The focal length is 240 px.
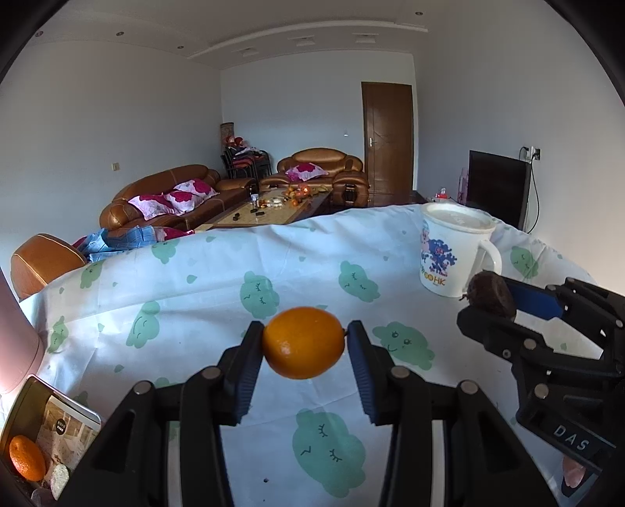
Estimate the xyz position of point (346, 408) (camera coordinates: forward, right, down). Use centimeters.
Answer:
(15.1, 3.0, 10.4)

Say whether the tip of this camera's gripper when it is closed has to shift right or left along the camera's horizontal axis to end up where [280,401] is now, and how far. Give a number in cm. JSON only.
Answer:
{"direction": "left", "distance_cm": 1.9}

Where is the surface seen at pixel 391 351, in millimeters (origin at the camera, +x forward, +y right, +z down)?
(191, 75, 75)

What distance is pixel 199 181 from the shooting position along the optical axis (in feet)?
8.872

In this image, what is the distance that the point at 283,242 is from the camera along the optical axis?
1.007ft

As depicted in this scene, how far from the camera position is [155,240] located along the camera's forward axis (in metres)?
1.223

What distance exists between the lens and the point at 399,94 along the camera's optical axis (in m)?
3.051

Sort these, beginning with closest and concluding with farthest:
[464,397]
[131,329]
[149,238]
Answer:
1. [464,397]
2. [131,329]
3. [149,238]

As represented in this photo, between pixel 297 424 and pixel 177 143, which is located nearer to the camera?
pixel 297 424

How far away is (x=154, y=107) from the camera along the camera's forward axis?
2170mm

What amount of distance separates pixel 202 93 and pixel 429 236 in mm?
4460

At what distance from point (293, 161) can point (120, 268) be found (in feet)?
12.162

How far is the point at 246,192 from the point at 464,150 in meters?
2.744

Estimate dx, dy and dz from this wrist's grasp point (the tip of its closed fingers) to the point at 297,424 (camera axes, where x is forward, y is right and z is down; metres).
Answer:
(0.011, -0.006, 0.076)

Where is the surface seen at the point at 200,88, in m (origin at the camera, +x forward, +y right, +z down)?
(2.920, -1.782, -3.039)

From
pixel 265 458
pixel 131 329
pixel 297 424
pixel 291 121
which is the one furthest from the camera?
pixel 291 121

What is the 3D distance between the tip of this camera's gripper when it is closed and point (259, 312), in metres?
0.133

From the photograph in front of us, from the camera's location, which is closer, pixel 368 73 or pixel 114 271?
pixel 114 271

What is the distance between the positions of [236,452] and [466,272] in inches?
11.12

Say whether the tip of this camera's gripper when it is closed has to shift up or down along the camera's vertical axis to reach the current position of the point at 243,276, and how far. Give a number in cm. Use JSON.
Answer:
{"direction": "up", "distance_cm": 2.3}

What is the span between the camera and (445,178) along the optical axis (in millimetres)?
2474

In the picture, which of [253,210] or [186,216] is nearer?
[253,210]

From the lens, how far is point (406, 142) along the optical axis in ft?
11.355

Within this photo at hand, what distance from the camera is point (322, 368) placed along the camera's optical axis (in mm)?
100

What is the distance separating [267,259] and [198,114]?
409.9 centimetres

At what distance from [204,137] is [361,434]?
4.289 m

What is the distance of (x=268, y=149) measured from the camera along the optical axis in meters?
3.897
